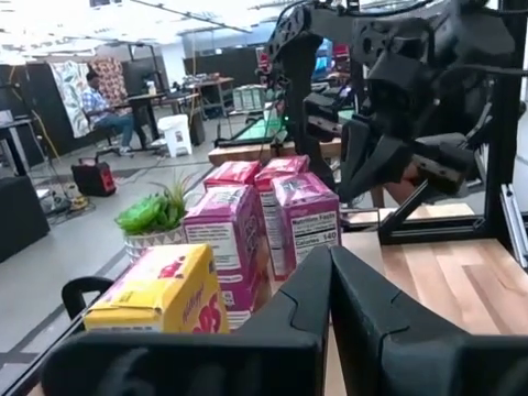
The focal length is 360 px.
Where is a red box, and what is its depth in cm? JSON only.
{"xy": [290, 165], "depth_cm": 37.4}
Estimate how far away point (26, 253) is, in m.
3.109
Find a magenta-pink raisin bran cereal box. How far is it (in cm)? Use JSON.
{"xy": [308, 202], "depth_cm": 27.3}
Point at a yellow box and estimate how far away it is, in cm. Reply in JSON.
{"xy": [163, 298], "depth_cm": 17.2}
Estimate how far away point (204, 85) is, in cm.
532.2
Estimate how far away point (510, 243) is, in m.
0.668
